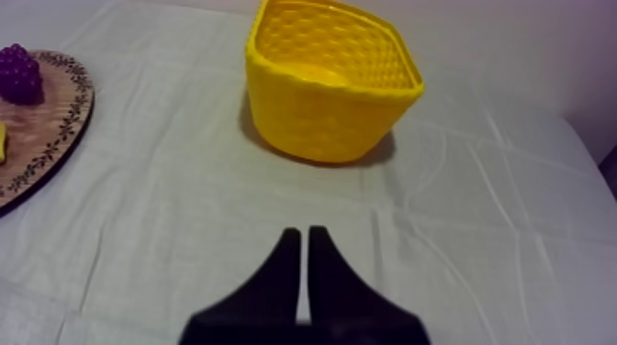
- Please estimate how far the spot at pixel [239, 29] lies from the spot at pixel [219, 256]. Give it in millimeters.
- I'd say 404 mm.
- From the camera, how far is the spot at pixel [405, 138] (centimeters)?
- Its depth is about 45.6 cm.
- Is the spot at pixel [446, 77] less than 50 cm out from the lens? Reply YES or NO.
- NO
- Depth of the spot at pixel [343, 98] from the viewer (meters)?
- 0.300 m or so.
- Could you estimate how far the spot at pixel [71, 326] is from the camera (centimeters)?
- Approximately 19.9 cm.
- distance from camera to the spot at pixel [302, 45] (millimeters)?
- It's about 481 mm away.
